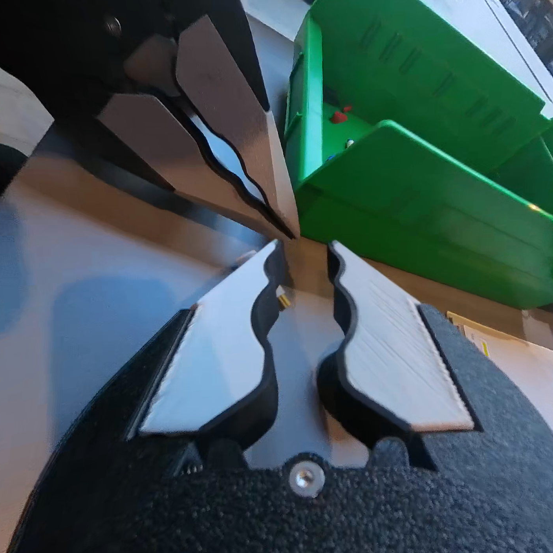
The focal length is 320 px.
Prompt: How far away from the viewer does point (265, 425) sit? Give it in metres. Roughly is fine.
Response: About 0.07 m.

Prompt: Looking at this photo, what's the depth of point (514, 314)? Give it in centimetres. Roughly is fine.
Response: About 29 cm from the camera.

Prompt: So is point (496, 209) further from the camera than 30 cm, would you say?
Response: no

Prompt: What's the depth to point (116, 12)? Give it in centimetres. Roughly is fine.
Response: About 12 cm.

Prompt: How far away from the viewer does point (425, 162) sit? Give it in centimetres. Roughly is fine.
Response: 14 cm from the camera.

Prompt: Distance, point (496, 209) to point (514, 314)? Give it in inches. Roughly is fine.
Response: About 7 in, straight-line.

